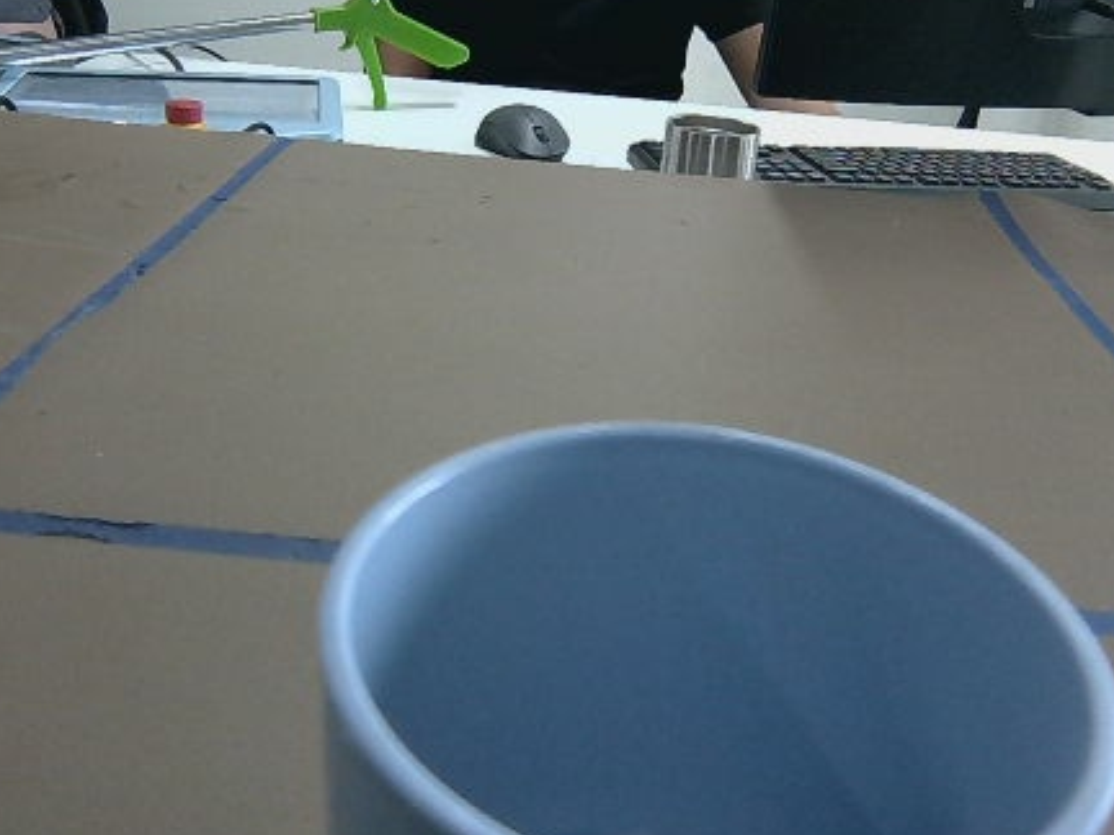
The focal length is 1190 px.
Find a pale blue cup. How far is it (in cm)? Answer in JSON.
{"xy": [656, 666], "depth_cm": 16.0}
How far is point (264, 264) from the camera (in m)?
0.495
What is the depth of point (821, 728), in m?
0.155
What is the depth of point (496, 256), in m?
0.529
